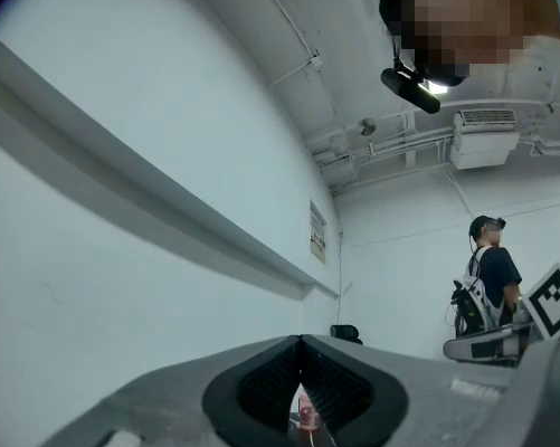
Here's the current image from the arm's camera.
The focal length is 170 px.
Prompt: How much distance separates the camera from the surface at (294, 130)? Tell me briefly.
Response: The depth of the surface at (294, 130) is 170.6 centimetres.

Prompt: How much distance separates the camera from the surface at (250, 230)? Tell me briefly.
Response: The depth of the surface at (250, 230) is 72.8 centimetres.

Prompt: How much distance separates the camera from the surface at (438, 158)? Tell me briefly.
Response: The depth of the surface at (438, 158) is 174.1 centimetres.

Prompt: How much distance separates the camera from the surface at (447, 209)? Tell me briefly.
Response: The depth of the surface at (447, 209) is 151.8 centimetres.

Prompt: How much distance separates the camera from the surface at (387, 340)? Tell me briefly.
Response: The depth of the surface at (387, 340) is 123.1 centimetres.

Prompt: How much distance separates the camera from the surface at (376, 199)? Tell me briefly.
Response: The depth of the surface at (376, 199) is 214.9 centimetres.

